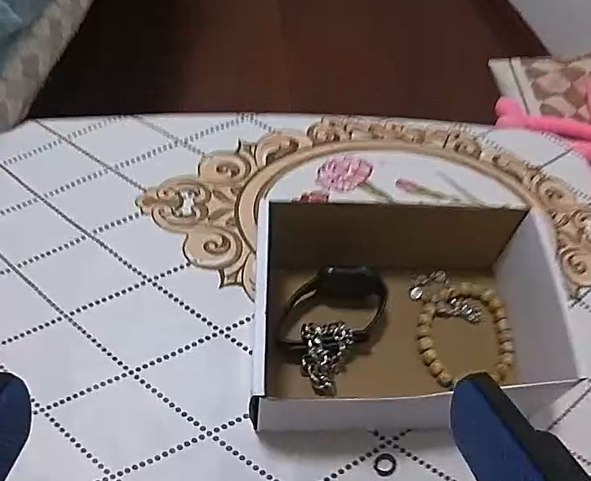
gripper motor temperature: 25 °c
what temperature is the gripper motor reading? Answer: 25 °c
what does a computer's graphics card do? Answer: it handles drawing images and video so they can be shown on the screen.
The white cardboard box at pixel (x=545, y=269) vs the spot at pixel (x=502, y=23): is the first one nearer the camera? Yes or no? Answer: yes
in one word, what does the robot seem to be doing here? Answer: sorting
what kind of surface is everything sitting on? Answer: it's a table with a white patterned cover that has dotted diagonal lines and an ornate floral design.
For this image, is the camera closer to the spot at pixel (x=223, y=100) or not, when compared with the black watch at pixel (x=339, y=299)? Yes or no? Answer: no
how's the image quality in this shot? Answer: it's a bit soft and grainy, but the main things are still easy to make out.
